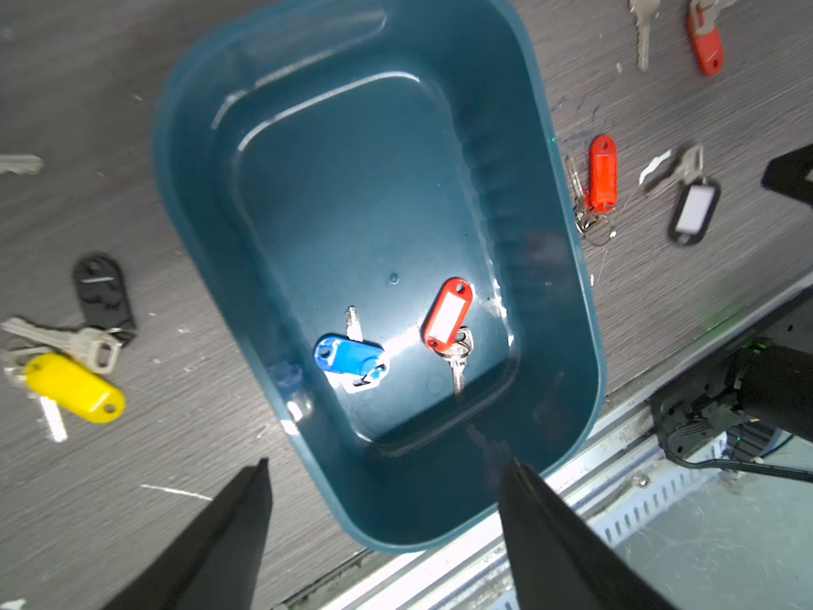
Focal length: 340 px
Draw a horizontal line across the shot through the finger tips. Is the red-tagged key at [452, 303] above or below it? The red-tagged key at [452, 303] appears above the finger tips in the shot.
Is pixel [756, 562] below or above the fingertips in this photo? In the photo, pixel [756, 562] is below the fingertips.
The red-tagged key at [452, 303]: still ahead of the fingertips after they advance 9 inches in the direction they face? no
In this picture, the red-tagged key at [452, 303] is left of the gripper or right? Compared with the jaws, the red-tagged key at [452, 303] is off to the right.
